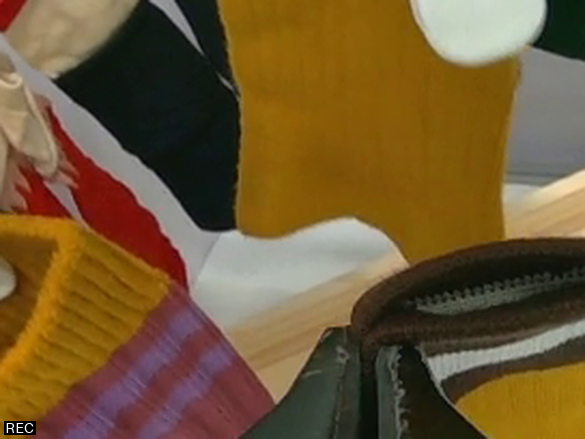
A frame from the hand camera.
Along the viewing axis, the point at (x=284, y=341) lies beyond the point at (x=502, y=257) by 20in.
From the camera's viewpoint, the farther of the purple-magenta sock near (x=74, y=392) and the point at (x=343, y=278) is the point at (x=343, y=278).
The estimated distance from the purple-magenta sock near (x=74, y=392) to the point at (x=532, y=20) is 5in.
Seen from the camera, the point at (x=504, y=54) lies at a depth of 4in.
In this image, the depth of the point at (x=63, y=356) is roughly 7in.
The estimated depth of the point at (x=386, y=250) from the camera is 27in.
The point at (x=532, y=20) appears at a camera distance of 4in.
